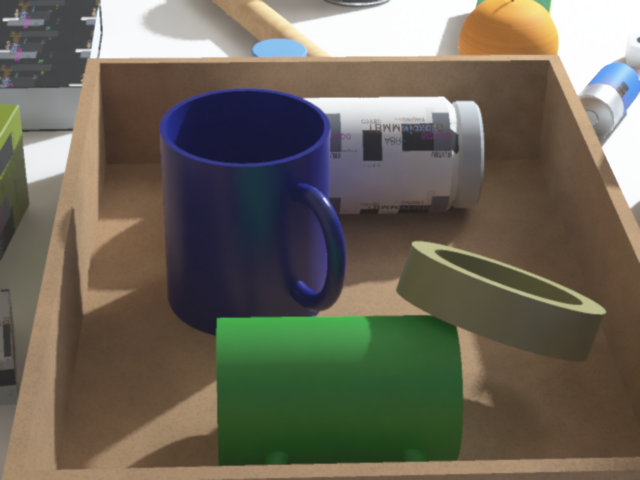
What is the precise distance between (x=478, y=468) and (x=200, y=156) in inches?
11.57

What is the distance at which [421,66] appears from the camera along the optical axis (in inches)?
35.84

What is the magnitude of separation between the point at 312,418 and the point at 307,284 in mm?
140

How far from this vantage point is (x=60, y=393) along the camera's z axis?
68.9cm

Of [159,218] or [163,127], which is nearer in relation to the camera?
[163,127]

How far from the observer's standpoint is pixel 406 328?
66.2 cm

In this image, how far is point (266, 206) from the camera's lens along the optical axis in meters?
0.73

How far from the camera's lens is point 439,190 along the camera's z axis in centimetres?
85.2

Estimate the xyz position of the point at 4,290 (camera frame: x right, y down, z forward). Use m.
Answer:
(-0.168, 0.027, 0.764)

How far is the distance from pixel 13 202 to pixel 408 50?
0.37 metres

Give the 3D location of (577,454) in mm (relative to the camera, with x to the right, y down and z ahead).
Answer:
(125, 104, 696)

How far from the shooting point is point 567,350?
0.66m

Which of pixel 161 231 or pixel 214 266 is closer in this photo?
pixel 214 266

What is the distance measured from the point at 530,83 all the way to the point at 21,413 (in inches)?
17.57

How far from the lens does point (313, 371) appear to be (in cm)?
64.5

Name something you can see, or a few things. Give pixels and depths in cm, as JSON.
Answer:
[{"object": "battery", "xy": [609, 96], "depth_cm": 97.0}]

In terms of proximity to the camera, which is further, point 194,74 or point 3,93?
point 3,93

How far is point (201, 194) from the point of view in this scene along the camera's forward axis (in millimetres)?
731
